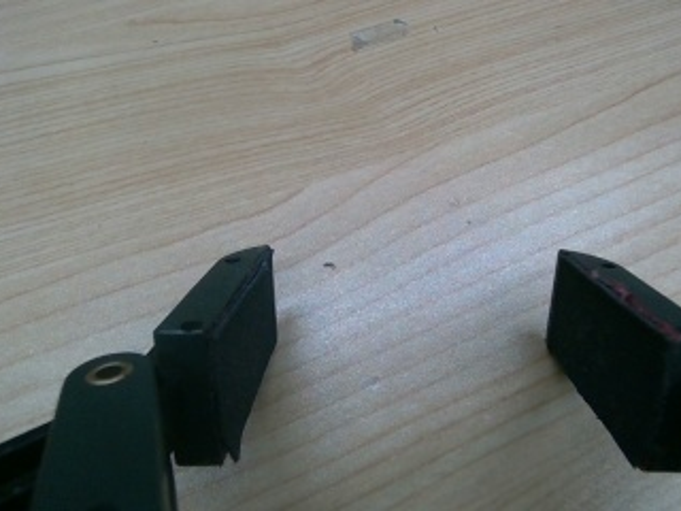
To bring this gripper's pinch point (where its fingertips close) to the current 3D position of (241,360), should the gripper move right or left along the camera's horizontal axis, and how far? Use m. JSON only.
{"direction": "left", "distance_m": 0.033}

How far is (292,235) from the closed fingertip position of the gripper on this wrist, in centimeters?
3.5

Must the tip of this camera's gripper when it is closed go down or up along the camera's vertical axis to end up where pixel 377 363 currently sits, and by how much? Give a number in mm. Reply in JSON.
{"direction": "down", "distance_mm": 18}

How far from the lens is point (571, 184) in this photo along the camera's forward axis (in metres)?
0.130

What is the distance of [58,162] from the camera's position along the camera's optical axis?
14.2cm

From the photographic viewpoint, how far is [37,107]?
153mm

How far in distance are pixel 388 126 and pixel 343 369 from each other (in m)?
0.076

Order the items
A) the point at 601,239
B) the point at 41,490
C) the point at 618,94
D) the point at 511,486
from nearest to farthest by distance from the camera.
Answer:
1. the point at 41,490
2. the point at 511,486
3. the point at 601,239
4. the point at 618,94

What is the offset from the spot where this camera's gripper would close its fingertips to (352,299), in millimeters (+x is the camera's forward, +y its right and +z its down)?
(5, -13, 4)

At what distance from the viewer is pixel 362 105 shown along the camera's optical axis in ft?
0.485

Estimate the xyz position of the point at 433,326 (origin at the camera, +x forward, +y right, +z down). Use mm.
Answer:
(113, 23, 18)

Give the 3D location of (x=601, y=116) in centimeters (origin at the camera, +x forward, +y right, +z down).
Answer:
(14.1, 8.3, -4.4)

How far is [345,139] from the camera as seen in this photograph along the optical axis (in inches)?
5.57

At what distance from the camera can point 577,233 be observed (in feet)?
0.402

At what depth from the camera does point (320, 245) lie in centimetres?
12.5

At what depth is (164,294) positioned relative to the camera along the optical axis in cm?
12.1

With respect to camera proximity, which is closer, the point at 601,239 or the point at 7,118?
the point at 601,239

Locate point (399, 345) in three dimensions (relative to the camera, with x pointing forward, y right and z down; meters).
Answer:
(0.111, 0.014, 0.022)

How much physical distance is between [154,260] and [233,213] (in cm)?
2.4

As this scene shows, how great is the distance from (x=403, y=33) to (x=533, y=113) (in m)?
0.056

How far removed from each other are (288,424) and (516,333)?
58 mm

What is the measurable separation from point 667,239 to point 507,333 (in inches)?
2.13

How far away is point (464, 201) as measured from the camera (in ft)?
0.423

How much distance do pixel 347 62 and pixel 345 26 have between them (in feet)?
0.063

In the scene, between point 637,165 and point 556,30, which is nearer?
point 637,165

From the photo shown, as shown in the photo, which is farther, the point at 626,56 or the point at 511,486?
the point at 626,56

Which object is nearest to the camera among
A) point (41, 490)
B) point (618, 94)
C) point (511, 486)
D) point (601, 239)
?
point (41, 490)
